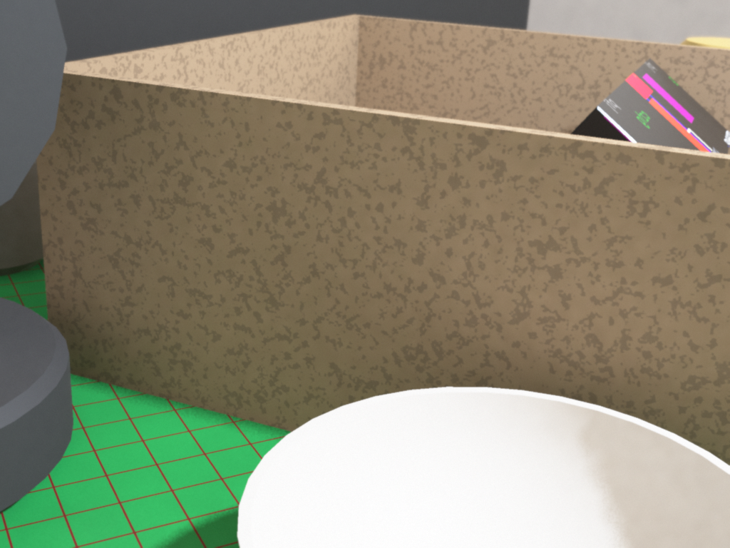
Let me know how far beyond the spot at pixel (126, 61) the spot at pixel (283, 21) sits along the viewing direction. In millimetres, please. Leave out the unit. 467
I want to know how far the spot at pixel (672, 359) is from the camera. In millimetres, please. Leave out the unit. 281
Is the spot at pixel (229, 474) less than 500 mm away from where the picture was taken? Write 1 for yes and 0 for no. 1
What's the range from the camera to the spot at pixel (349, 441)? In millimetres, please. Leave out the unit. 269
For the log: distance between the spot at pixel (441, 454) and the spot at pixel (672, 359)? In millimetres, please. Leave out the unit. 75
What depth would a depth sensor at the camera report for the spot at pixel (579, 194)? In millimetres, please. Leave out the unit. 277
